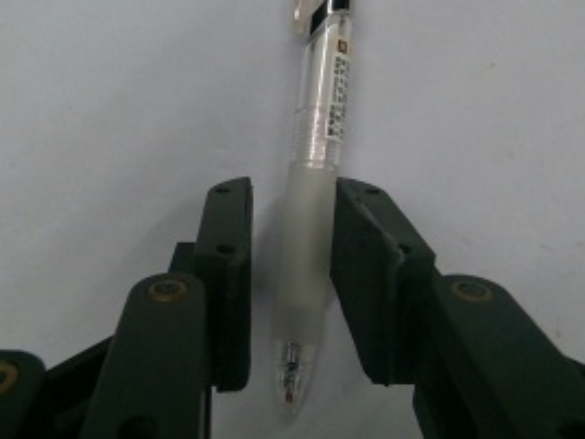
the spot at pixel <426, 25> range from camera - 120 mm
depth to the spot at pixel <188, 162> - 117 mm
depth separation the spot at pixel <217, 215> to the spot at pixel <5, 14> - 32 mm
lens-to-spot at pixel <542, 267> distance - 115 mm
